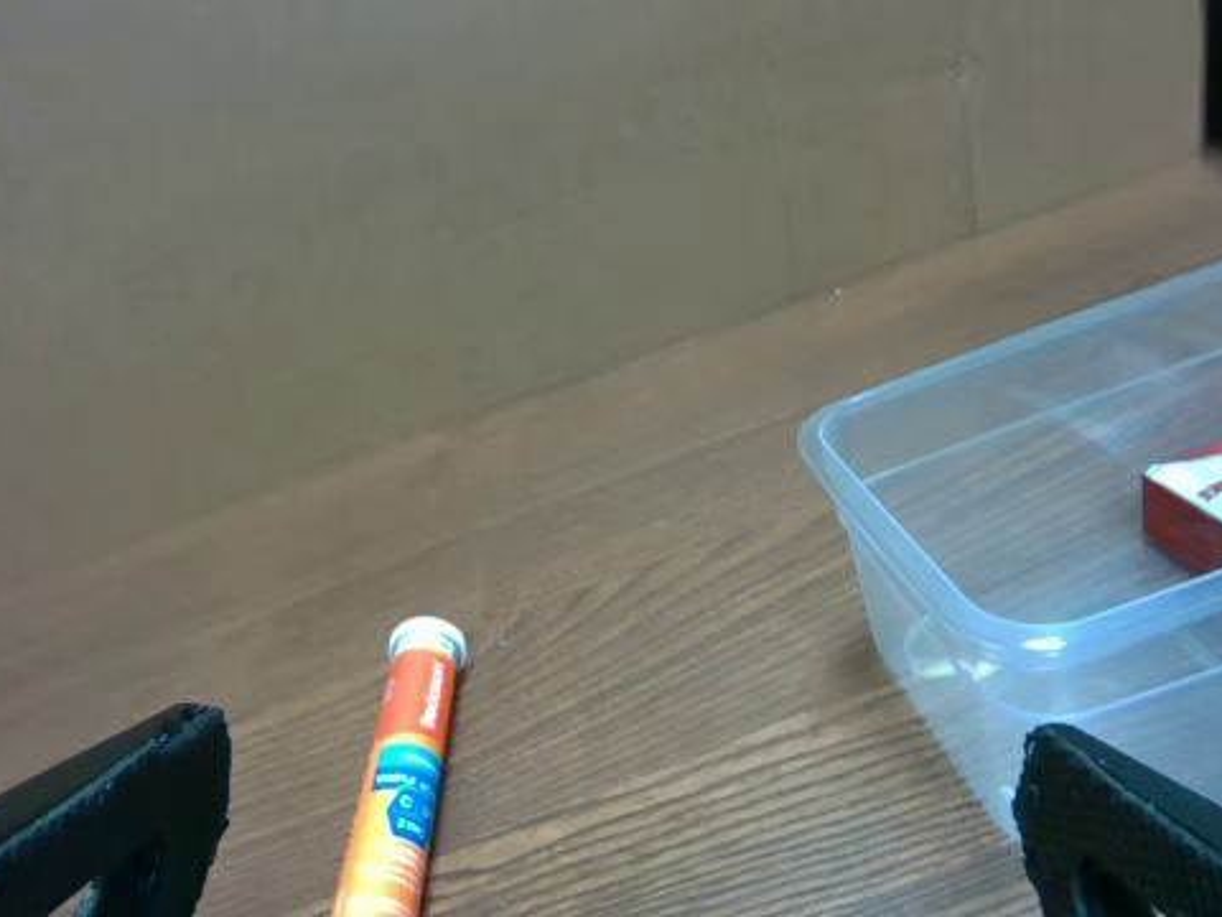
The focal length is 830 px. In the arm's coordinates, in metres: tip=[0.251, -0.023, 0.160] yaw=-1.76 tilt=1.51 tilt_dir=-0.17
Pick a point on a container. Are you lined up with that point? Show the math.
Container: at (1017, 543)
Going straight down, the gripper lands: below the picture
Error right in the picture ≈ 0.124 m
Error up in the picture ≈ 0.215 m
Picture right, in the arm's axes = (cos(yaw), sin(yaw)) = (cos(-1.76), sin(-1.76)) = (-0.188, -0.982)
Picture up, in the arm's axes = (-sin(yaw), cos(yaw)) = (0.982, -0.188)
Move = error right × picture right + error up × picture up = 0.124 × (-0.188, -0.982) + 0.215 × (0.982, -0.188) = (0.188, -0.162) m
Goal = tip + move = (0.251, -0.023) + (0.188, -0.162) = (0.439, -0.185) m
Length of the move = √(0.188² + (-0.162)²) = 0.248 m
Lined up (within 0.02 m)? 0.248 ≥ 0.02, so no
